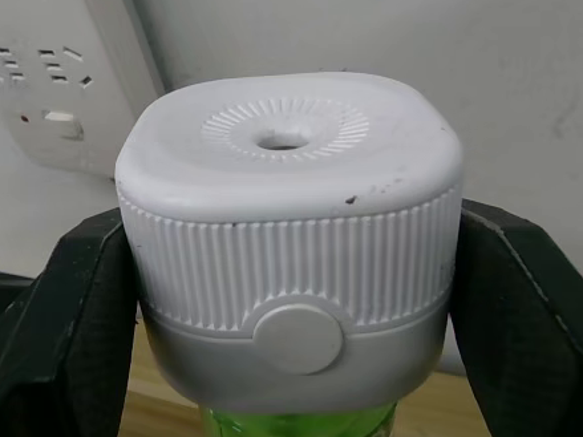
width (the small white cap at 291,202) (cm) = 4.9
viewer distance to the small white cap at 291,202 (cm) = 6.9
